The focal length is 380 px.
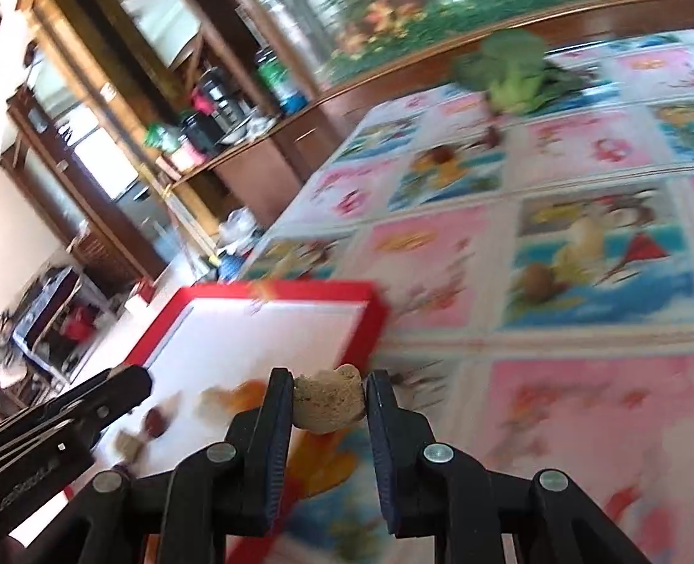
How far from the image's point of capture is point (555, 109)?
1.180 feet

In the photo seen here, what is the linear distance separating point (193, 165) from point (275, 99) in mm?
597

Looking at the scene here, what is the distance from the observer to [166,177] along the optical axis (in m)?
1.954

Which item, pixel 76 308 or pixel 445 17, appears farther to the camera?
pixel 76 308

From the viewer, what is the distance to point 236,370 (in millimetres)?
297

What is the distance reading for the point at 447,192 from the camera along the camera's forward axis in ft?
1.146

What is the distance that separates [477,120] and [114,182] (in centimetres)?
506.9

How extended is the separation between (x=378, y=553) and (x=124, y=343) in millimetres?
3083

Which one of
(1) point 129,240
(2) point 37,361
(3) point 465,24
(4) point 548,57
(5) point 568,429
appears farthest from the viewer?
(1) point 129,240

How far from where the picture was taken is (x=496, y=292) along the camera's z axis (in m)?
0.233

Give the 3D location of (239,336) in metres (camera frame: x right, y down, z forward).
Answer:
(-0.095, 0.049, 0.329)

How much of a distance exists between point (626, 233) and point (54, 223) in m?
5.190

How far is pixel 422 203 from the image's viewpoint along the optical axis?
1.174ft

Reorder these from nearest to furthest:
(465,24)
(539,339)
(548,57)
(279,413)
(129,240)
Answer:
(279,413) → (539,339) → (548,57) → (465,24) → (129,240)

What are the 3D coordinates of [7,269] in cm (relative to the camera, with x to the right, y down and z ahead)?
(-416.9, -15.3, 333.9)

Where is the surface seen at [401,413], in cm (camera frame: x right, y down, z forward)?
(1.4, 3.4, 9.5)

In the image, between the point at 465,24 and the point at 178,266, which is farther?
the point at 178,266

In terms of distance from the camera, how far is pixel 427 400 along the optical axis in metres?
0.202

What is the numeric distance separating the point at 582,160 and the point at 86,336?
4.197 meters

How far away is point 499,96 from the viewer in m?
0.384

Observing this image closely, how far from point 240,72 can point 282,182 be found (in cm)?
52.8

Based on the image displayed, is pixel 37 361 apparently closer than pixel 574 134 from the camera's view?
No

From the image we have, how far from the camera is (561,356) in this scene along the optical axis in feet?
0.573
